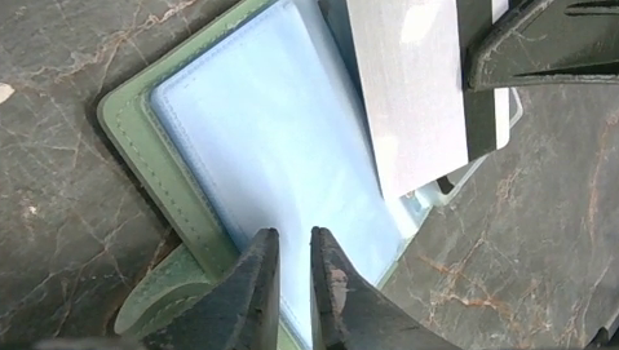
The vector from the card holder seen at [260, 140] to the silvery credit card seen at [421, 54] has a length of 5.9 centimetres.
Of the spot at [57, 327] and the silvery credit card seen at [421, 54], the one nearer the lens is the spot at [57, 327].
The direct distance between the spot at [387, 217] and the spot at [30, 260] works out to 11.2 centimetres.
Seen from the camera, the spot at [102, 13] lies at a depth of 12.8 centimetres.
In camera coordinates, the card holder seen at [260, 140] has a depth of 15.1 centimetres.
